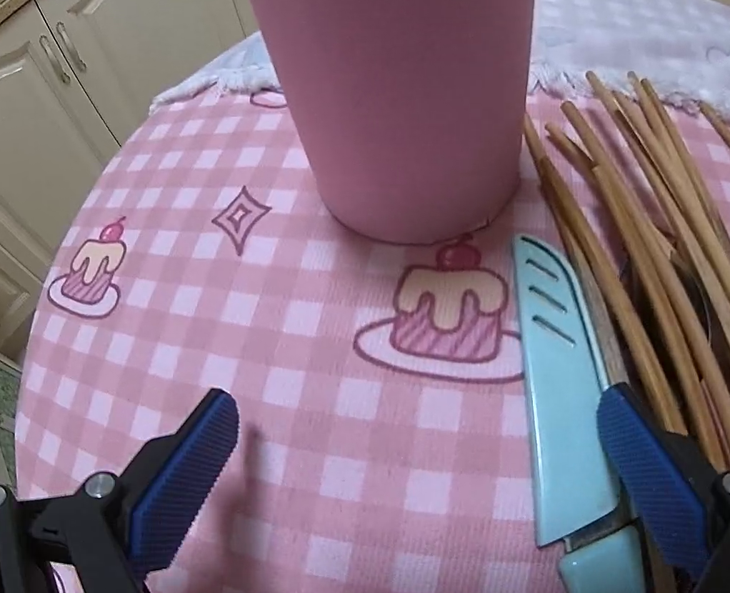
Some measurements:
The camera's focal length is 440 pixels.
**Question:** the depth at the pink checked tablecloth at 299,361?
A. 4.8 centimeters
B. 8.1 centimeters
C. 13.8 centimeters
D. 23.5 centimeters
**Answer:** C.

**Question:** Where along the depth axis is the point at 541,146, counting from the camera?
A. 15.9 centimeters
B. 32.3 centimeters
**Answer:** A.

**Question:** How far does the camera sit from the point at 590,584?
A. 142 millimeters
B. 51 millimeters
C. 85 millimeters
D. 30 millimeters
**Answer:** C.

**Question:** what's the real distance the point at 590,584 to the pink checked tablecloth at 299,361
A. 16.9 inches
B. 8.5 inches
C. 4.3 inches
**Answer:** C.

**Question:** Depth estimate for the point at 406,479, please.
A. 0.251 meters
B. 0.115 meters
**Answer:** B.

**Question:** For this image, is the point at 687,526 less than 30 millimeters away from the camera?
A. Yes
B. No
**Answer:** B.

